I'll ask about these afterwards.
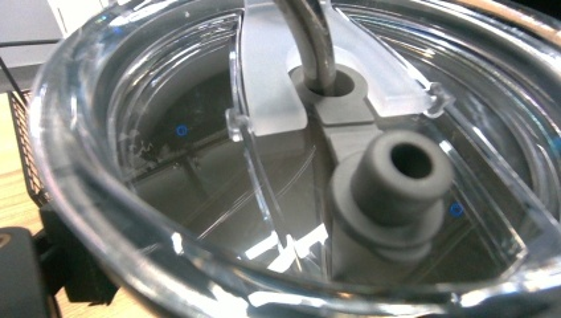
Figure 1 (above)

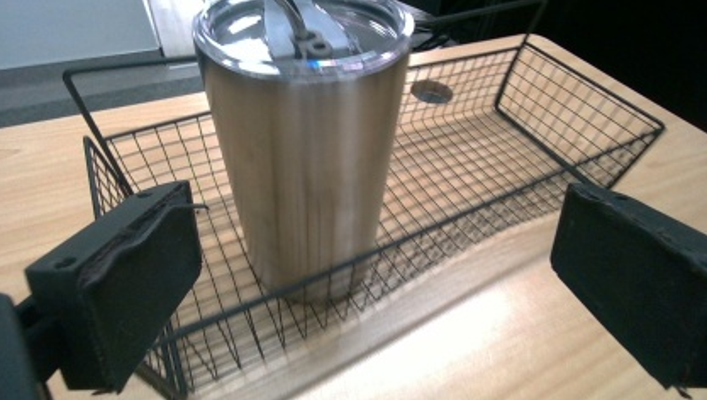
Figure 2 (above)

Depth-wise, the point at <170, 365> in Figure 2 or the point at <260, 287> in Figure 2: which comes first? point at <170, 365> in Figure 2
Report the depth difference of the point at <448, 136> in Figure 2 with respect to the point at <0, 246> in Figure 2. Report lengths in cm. 10.8
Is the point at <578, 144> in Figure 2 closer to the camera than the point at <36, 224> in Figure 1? nope
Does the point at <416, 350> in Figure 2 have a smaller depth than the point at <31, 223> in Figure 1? yep
